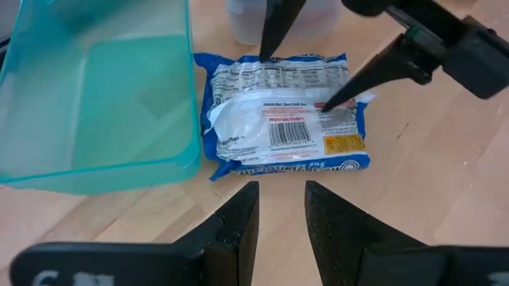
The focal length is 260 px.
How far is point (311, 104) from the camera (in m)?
0.217
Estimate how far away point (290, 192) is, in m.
0.211
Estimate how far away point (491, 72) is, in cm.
13.1
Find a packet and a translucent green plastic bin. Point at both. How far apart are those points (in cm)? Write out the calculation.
Packet: pixel (271, 134), depth ≈ 20.4 cm
Translucent green plastic bin: pixel (99, 137), depth ≈ 22.5 cm
Offset across the image ≈ 15.0 cm
Depth offset = 22.5 − 20.4 = 2.1 cm
Straight-line distance = √(offset across the image² + depth offset²) = √(15.0² + 2.1²) = 15.1 cm
